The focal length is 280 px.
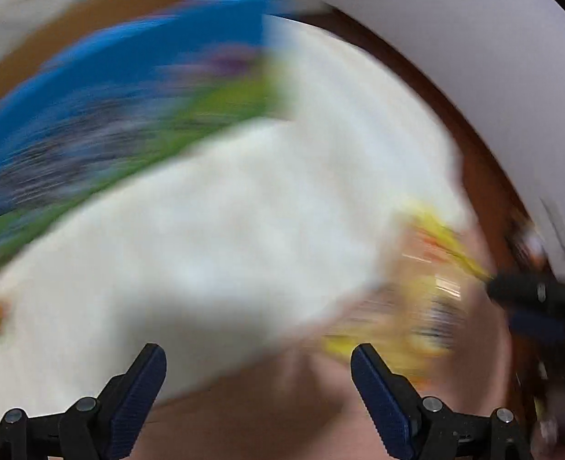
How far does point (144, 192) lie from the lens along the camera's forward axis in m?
0.180

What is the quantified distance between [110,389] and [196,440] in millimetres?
104

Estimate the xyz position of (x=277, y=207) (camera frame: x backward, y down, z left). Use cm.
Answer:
(-18.5, -1.5, 0.3)

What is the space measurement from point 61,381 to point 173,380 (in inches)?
3.70

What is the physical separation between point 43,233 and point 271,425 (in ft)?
0.653

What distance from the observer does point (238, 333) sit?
0.155 meters

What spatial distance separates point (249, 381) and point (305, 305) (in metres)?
0.057

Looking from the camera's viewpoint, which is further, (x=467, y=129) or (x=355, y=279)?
(x=467, y=129)

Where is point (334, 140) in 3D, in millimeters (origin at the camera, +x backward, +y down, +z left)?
(-197, -66, -38)

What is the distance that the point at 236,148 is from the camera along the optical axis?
19.8cm

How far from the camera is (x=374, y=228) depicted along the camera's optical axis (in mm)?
183

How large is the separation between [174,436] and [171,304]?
0.285 feet

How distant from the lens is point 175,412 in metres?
0.137

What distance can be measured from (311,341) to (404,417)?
9.9 centimetres

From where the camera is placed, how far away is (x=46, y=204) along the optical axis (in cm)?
13.1

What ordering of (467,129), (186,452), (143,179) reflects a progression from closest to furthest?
(186,452) → (143,179) → (467,129)

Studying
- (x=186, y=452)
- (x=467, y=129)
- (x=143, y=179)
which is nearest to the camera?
(x=186, y=452)

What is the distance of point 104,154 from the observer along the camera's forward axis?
138mm

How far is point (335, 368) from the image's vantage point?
0.155 metres

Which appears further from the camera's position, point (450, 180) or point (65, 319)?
point (450, 180)

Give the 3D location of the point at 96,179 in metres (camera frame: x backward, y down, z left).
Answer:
(-0.147, -0.035, 0.114)

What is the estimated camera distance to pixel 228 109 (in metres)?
0.173
